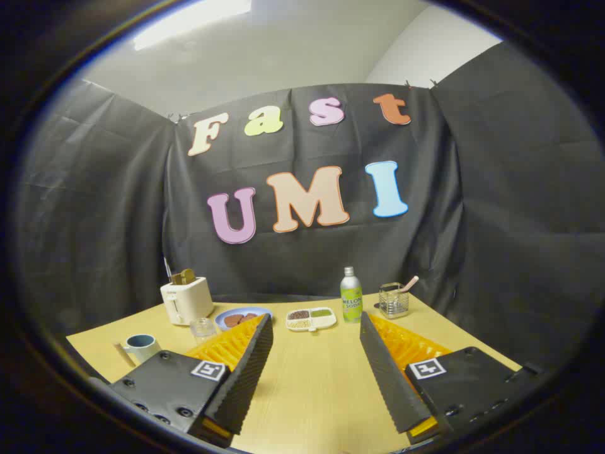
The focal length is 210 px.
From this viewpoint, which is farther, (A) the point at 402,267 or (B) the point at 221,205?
(B) the point at 221,205

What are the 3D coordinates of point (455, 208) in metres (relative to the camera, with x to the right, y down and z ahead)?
(0.689, -0.106, 0.746)

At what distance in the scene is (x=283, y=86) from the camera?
3.454ft

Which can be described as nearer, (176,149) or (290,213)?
(290,213)

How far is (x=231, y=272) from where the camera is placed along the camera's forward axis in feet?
3.31

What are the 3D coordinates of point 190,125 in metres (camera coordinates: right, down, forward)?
(-0.829, -0.835, 1.151)

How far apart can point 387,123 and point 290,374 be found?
1213mm

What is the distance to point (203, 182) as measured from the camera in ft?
3.54

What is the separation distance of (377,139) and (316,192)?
44.8cm

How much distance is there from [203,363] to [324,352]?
0.43m

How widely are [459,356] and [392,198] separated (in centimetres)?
89.9

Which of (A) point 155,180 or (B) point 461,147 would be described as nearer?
(B) point 461,147

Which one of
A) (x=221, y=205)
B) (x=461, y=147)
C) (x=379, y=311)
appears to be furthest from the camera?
(x=221, y=205)

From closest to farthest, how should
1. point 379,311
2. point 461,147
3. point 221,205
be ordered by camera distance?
point 379,311 → point 461,147 → point 221,205

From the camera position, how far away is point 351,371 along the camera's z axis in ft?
1.00

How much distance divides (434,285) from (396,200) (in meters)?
0.48

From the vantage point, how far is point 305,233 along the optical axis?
93.7cm

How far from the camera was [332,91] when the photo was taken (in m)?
0.96

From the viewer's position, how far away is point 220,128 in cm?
109.1

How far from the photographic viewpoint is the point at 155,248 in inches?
39.90

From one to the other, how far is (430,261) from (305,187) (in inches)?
27.33

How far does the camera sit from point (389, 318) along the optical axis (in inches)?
19.74

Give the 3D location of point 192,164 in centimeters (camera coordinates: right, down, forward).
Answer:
(-69.2, -44.5, 110.6)
